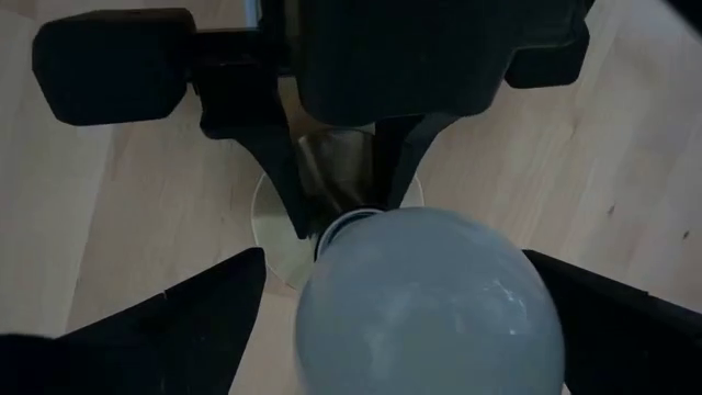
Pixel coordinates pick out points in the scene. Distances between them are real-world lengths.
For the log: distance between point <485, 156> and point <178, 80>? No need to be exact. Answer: That's roughly 18 centimetres.
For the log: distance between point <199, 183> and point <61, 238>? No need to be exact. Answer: That's roughly 8 centimetres.
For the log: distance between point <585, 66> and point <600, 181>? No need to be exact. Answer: That's roughly 8 centimetres.
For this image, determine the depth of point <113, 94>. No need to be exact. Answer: Maybe 11 centimetres.
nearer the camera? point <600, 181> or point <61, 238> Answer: The closer one is point <61, 238>.
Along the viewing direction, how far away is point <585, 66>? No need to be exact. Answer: 22 centimetres.
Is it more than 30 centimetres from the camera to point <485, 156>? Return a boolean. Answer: false
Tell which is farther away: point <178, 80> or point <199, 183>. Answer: Point <199, 183>, I'd say.
